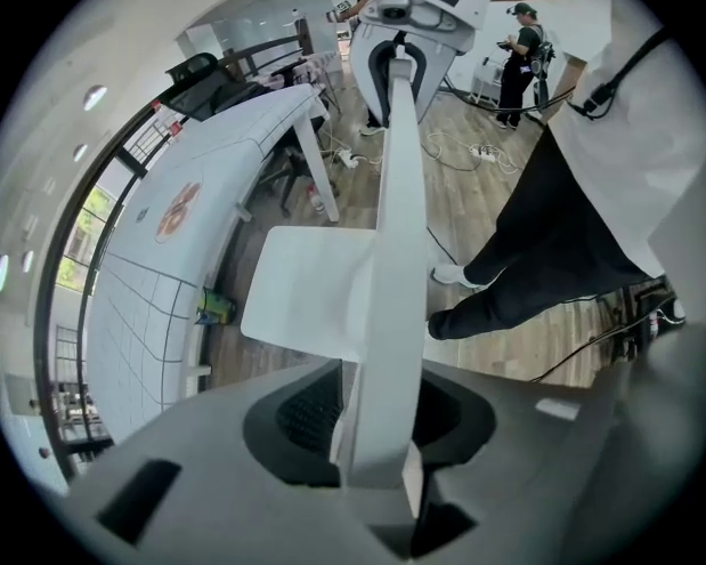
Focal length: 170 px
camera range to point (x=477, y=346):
74.8 centimetres.
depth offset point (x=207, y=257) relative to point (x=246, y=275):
-81.7 centimetres.
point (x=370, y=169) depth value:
116.7 centimetres.
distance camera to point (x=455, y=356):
75.4 centimetres.
